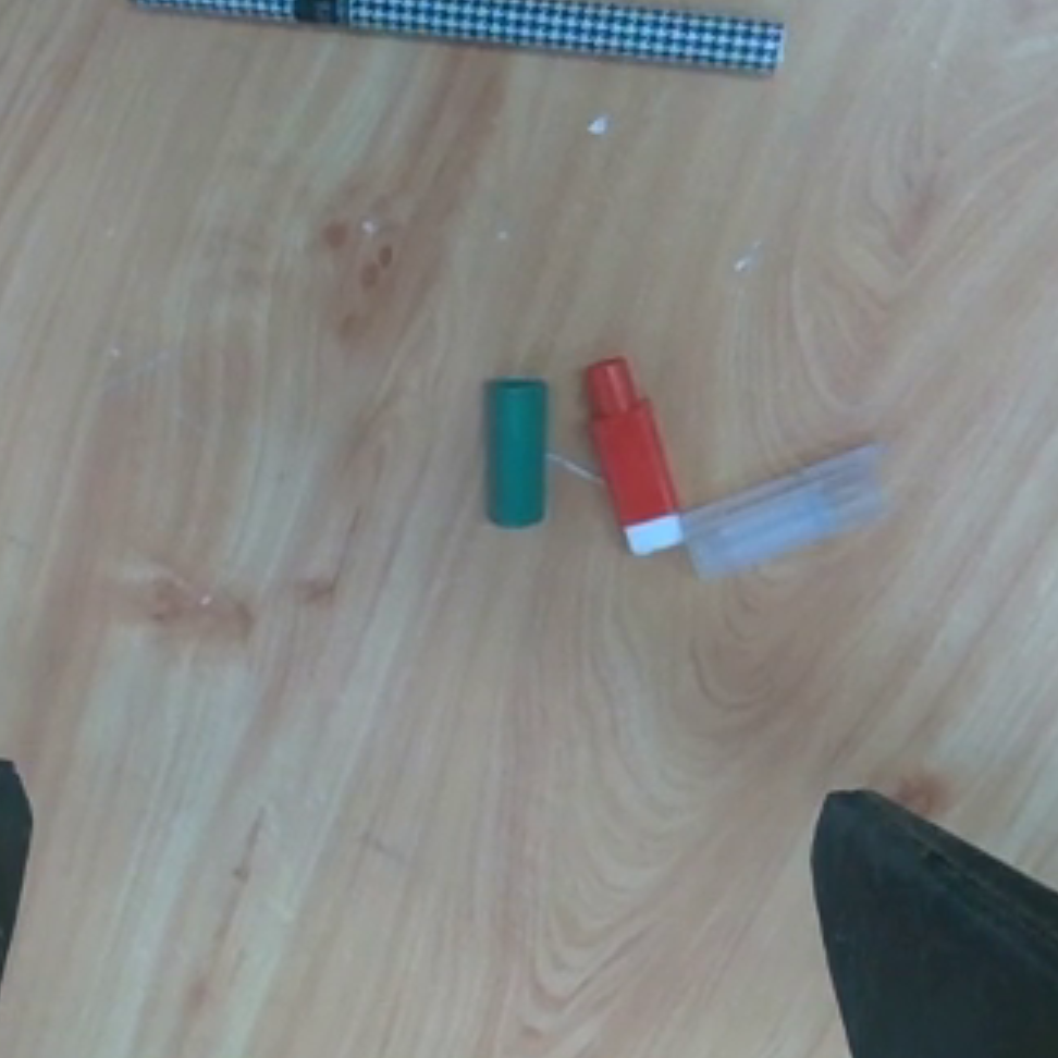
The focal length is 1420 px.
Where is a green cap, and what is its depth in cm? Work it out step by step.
Pixel: (511, 396)
Endpoints: (517, 380), (517, 527)
Apparent size = 527 - 380 = 147 px
Real size ~ 3.1 cm
Distance from the camera = focal length * real size / apparent size = 1420 * 3.1 / 147 = 29.9 cm
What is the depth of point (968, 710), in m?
0.31
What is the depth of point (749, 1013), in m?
0.34
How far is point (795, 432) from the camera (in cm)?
29.4
